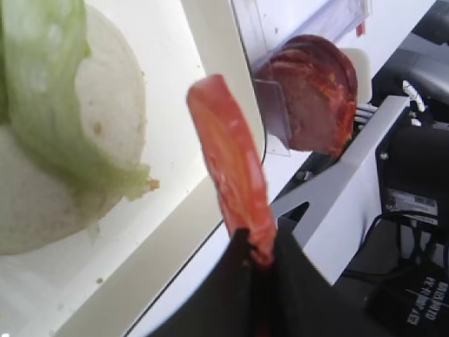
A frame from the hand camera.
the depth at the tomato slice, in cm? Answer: From the viewpoint of this photo, the tomato slice is 10.7 centimeters away.
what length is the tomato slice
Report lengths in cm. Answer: From one end to the other, the tomato slice is roughly 5.1 centimeters.
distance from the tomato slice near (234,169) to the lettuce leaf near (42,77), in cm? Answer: As the crow flies, the tomato slice to the lettuce leaf is 7.4 centimeters.
